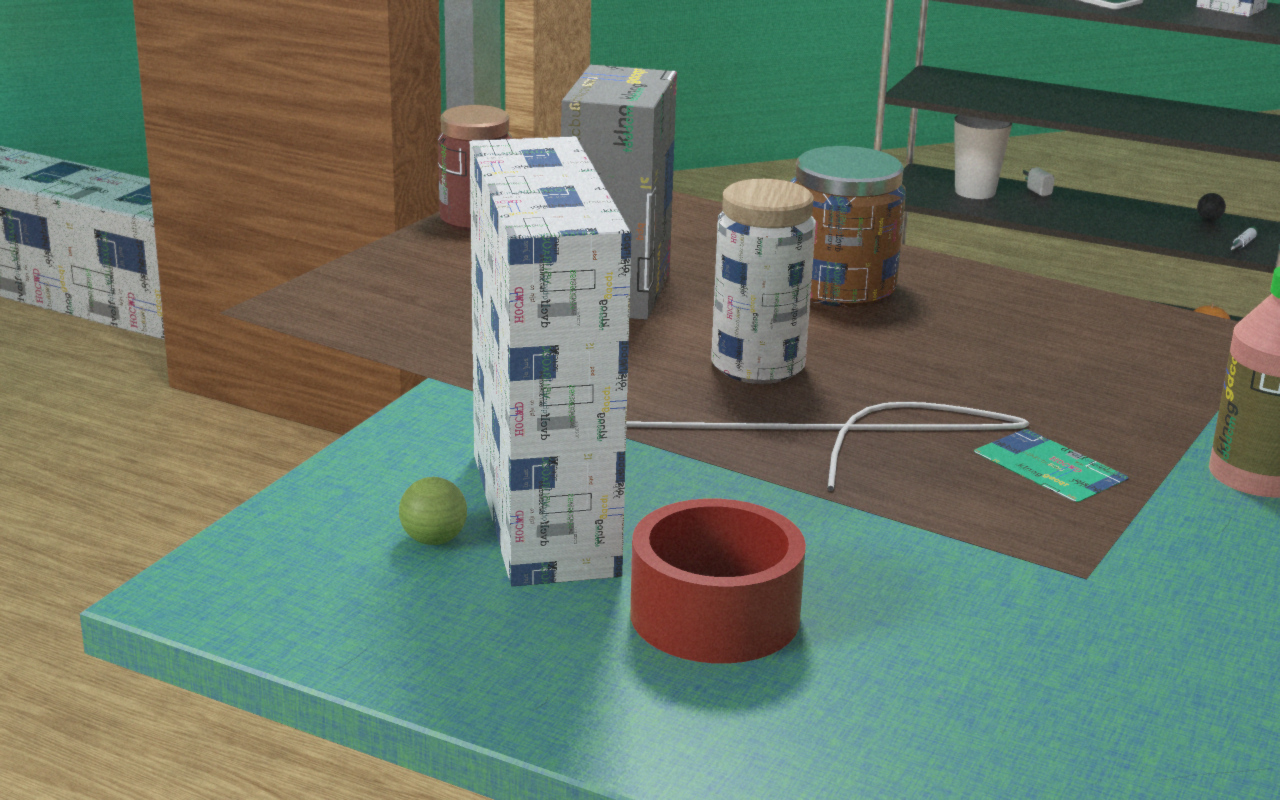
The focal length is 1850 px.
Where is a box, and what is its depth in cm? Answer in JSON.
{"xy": [549, 357], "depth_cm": 98.8}
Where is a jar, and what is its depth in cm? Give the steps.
Position in the image: (853, 223)
Edges: (843, 146), (863, 305)
Span in pixels = sqrt((863 - 843)^2 + (305 - 146)^2) = 160 px
Real span ≈ 12.5 cm
Depth = focal length * real span / span in pixels = 1850 * 12.5 / 160 = 144.5 cm
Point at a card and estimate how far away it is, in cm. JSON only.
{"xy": [1051, 465], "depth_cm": 119.4}
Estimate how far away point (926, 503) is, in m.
1.15
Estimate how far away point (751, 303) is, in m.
1.26
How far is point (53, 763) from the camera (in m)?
2.23
